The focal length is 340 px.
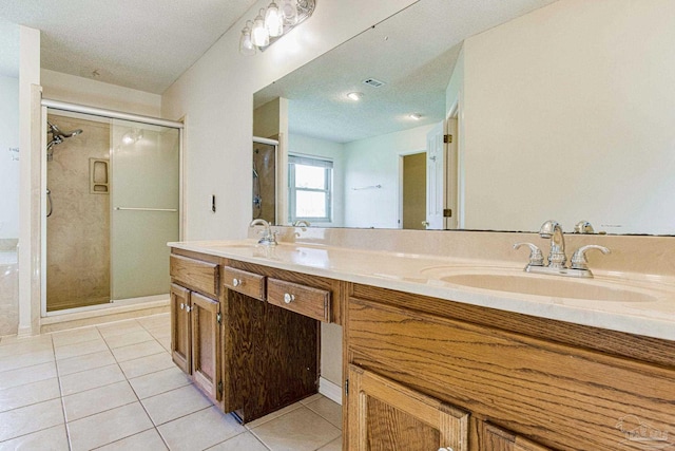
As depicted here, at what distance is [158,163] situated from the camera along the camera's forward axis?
3447 mm

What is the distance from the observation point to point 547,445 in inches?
21.2

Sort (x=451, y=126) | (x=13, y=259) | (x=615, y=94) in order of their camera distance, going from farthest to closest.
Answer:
(x=13, y=259) > (x=451, y=126) > (x=615, y=94)

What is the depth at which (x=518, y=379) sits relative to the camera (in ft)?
1.86

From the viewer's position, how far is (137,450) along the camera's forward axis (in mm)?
1324

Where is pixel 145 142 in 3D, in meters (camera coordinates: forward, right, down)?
(3.40, -1.91, -0.83)

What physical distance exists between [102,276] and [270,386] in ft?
8.73

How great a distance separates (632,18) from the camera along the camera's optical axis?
870 mm

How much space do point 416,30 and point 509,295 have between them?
118 centimetres

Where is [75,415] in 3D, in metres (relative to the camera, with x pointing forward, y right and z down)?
(1.56, -1.19, 0.86)

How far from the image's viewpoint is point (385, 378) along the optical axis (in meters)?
0.79

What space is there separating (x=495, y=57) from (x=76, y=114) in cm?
335

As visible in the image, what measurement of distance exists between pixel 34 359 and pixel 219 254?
5.77 ft

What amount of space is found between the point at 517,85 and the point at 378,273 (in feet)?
2.52

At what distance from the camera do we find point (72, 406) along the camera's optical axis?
5.37 feet

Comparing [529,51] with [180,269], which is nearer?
[529,51]

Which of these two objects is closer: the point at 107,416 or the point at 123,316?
the point at 107,416

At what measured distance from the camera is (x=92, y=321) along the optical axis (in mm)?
2967

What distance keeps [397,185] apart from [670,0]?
940 millimetres

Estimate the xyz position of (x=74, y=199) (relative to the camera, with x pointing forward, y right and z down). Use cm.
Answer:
(322, -247, -25)

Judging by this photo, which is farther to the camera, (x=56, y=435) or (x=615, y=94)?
(x=56, y=435)

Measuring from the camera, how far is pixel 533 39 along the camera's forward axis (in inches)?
41.3

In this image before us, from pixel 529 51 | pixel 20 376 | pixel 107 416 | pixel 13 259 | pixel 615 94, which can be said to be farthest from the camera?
pixel 13 259
